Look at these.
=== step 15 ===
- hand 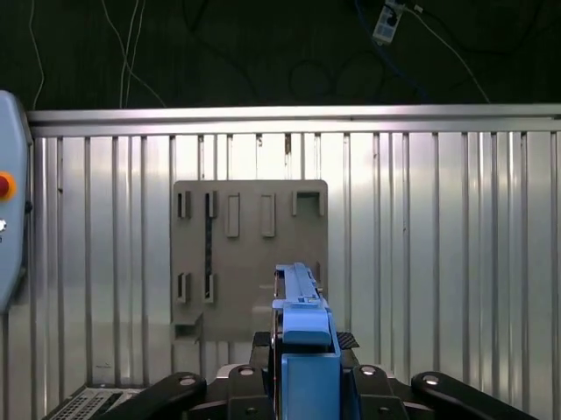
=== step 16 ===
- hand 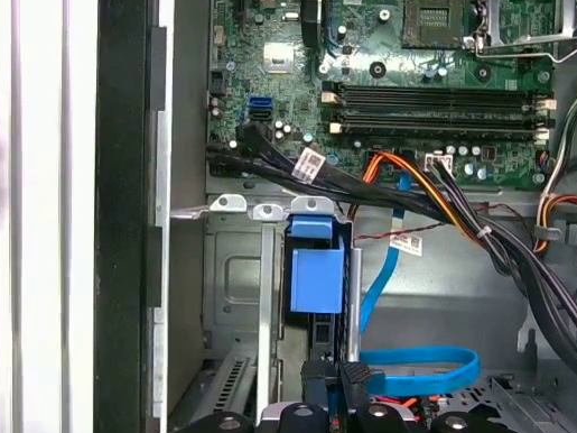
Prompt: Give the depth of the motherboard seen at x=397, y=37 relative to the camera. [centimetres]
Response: 31.3

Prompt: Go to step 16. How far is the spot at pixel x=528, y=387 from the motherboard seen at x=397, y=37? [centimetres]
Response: 27.7

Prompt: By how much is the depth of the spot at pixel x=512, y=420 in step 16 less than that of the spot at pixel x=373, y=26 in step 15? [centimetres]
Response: 100.9

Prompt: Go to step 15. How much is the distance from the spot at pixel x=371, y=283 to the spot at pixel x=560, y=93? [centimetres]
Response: 134.2

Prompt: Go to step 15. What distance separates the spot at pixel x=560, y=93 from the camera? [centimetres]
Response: 127.7

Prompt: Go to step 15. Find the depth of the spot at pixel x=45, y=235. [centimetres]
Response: 48.2

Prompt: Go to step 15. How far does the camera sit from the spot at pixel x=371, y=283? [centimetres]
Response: 46.9

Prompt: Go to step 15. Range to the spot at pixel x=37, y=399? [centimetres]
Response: 48.3

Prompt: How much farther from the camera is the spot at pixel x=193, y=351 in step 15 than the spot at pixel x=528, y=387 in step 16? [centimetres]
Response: 14.8

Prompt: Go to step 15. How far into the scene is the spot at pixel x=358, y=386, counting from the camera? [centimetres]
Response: 10.5

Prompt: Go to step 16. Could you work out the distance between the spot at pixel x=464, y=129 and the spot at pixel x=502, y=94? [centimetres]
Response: 4.8

